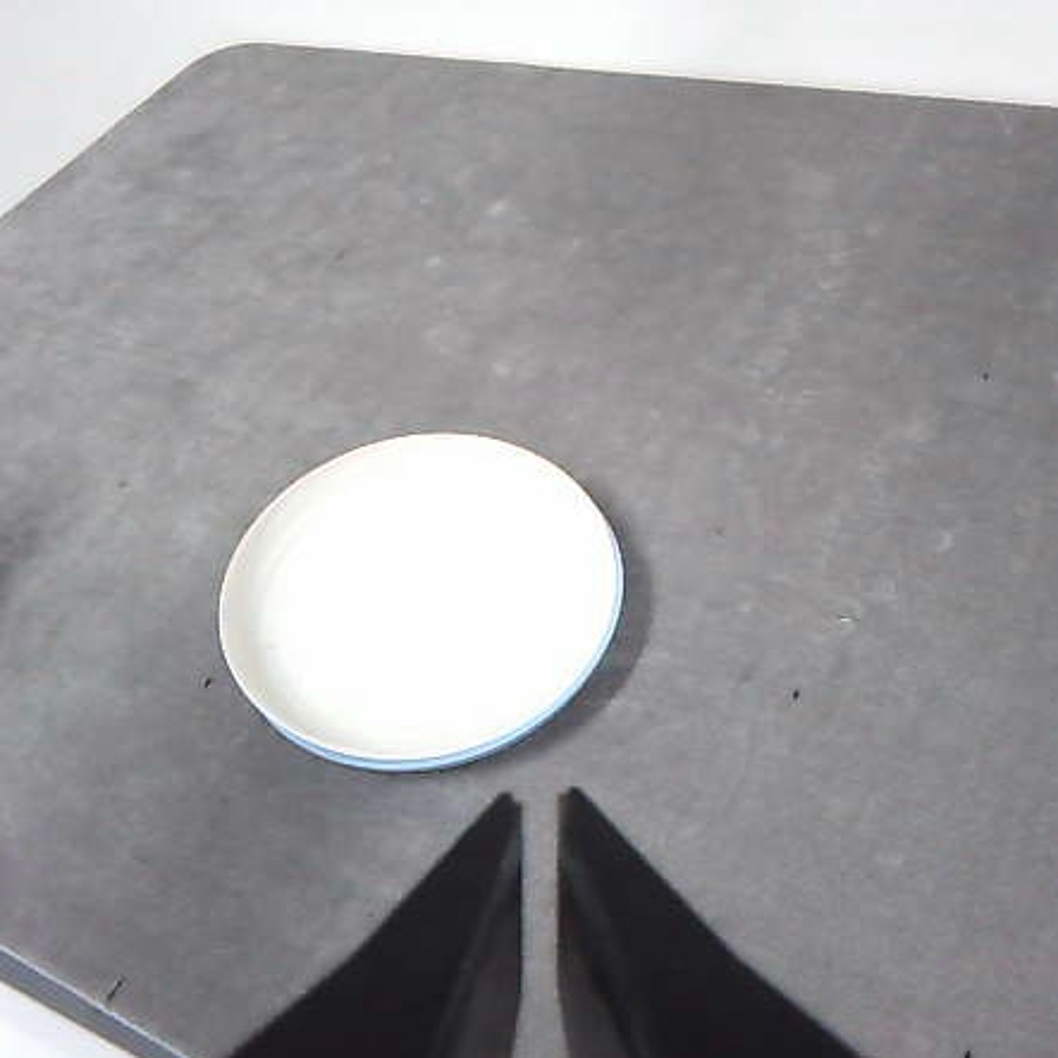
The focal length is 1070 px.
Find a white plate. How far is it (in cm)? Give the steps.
Location: (423, 595)
Opposite edges: (244, 690), (599, 513)
Size in pixels = sqrt((599 - 244)^2 + (690 - 513)^2) = 397 px
Actual size: about 19.7 cm
Depth = focal length * actual size / size in pixels = 1070 * 19.7 / 397 = 53.1 cm
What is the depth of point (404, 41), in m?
0.968
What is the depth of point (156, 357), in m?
0.750
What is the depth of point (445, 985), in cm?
8.1
